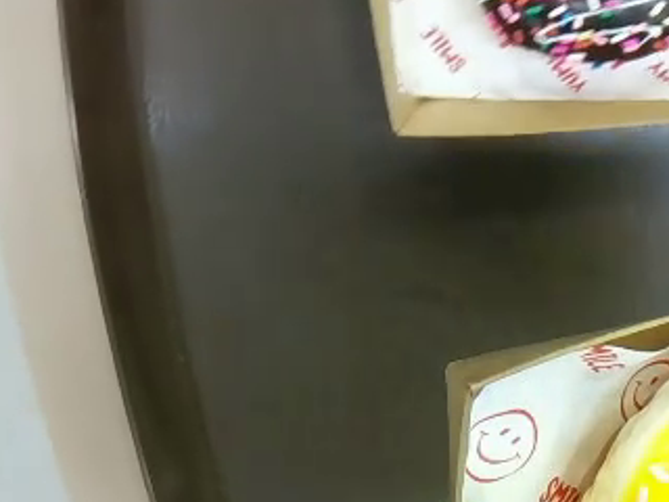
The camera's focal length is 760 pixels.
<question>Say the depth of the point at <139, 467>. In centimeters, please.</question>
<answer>37</answer>
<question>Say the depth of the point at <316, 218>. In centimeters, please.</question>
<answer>31</answer>
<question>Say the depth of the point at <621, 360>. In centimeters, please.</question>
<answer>15</answer>
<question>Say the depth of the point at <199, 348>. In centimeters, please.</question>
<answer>34</answer>
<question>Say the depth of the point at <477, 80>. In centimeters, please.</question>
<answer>28</answer>
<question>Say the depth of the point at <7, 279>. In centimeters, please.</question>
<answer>36</answer>
